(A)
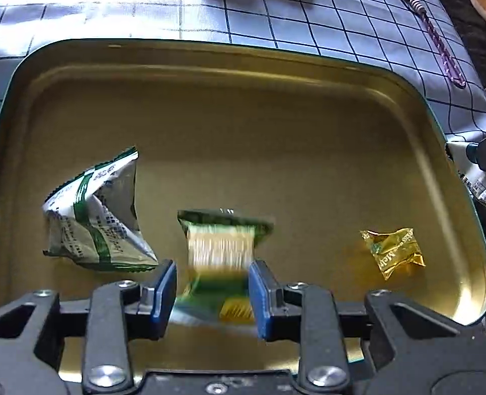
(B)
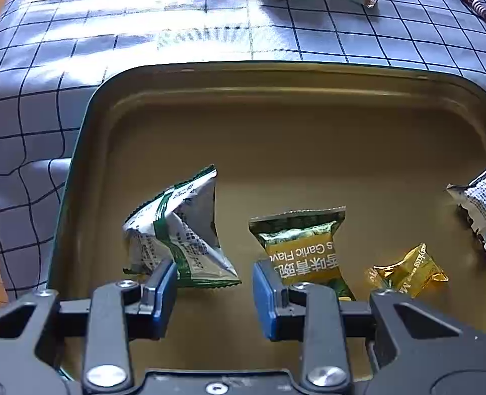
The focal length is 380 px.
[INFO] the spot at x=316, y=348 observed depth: 3 inches
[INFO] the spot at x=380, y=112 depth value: 11 inches
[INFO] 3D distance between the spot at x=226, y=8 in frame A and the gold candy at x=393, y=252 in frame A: 10 inches
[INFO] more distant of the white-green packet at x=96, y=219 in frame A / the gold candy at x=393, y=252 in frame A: the gold candy
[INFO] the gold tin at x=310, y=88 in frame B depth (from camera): 11 inches
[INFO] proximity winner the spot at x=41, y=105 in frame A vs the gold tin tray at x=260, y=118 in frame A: the spot at x=41, y=105 in frame A
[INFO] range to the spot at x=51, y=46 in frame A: 8 inches
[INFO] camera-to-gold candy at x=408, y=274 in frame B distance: 7 inches
